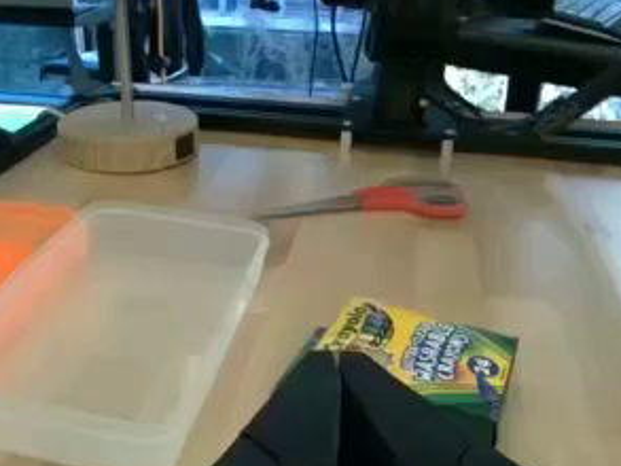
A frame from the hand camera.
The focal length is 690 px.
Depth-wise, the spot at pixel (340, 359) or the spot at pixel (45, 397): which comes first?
the spot at pixel (340, 359)
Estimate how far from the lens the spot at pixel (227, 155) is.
71.0cm
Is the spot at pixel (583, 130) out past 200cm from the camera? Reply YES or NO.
NO
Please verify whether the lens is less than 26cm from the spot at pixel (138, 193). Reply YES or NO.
NO
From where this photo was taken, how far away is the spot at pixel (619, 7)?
108.4cm
